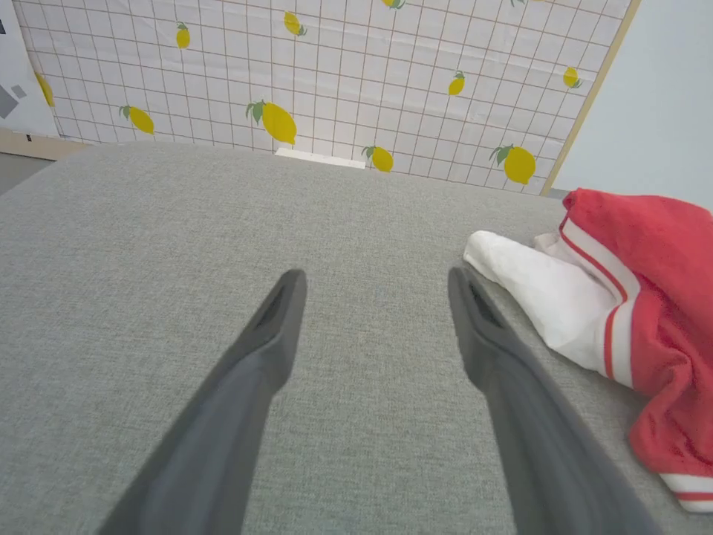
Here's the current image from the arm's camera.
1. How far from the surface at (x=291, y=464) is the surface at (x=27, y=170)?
approx 1.195 m
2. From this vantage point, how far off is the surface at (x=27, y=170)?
Looks like 0.932 m.
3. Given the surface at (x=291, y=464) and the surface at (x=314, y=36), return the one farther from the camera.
My answer is the surface at (x=314, y=36).
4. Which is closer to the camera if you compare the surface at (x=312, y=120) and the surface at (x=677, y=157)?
The surface at (x=312, y=120) is the nearer one.
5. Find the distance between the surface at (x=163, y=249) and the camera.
Around 0.245 m.
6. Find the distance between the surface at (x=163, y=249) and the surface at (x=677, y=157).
Straight line: 1.359 m.
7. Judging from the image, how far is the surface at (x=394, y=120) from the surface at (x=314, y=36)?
Somewhere around 0.243 m.
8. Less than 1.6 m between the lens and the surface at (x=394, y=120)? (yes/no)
Yes
